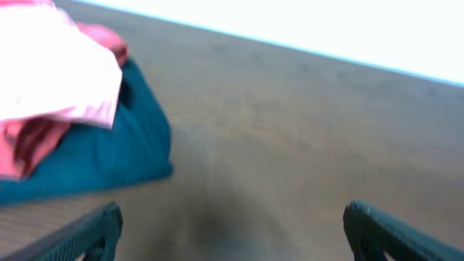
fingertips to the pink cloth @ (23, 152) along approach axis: 3.5 in.
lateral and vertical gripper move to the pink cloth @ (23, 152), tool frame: 6.6 in left and 1.0 in down.
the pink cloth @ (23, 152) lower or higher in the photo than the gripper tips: Higher.
